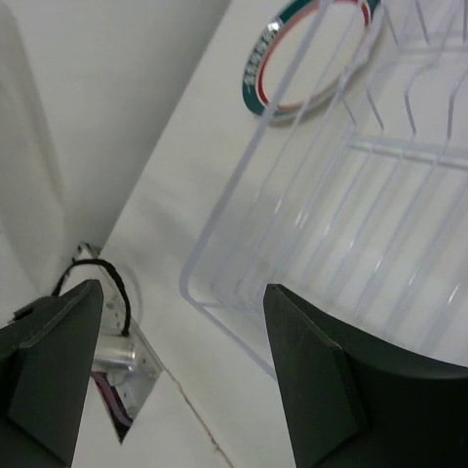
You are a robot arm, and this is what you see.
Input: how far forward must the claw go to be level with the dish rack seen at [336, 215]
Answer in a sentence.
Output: In the gripper's forward direction, the gap from the tips to the dish rack seen at [336, 215] measures 19 centimetres.
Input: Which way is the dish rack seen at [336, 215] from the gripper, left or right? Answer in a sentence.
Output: For alignment with the dish rack seen at [336, 215], the direction of travel is right.
